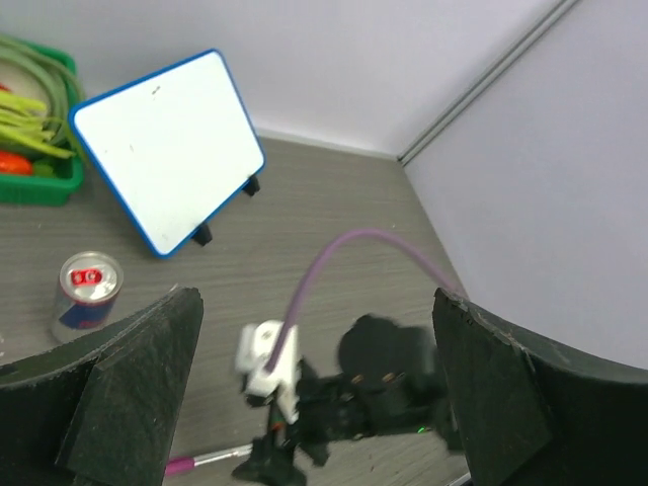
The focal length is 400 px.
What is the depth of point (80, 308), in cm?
35.9
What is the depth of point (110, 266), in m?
0.373
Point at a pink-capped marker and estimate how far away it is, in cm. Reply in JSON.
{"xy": [180, 465], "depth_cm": 42.9}
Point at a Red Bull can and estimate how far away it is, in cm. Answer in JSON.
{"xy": [91, 277], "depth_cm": 35.9}
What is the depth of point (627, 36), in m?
0.734
